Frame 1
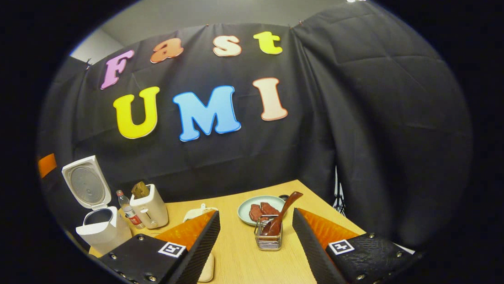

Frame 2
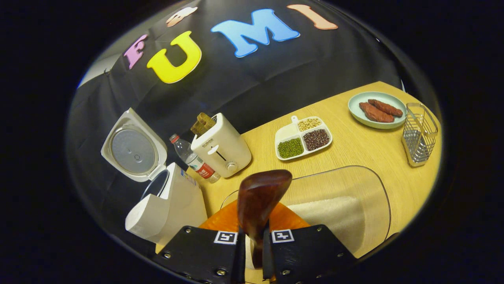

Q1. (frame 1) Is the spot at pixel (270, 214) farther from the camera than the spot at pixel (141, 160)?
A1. no

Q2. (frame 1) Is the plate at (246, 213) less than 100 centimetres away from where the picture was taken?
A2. yes

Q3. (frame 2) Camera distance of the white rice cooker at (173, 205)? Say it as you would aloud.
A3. seventeen centimetres

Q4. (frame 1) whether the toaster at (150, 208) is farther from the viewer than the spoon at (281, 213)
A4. yes

